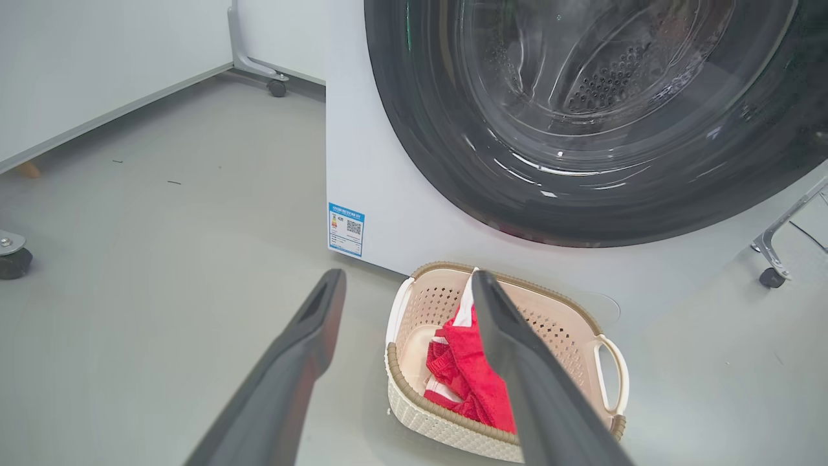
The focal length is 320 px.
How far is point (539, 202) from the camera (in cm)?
37.6
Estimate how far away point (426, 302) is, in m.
0.476
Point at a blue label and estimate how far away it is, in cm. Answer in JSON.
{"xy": [346, 229], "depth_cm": 54.3}
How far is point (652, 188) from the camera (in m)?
0.329
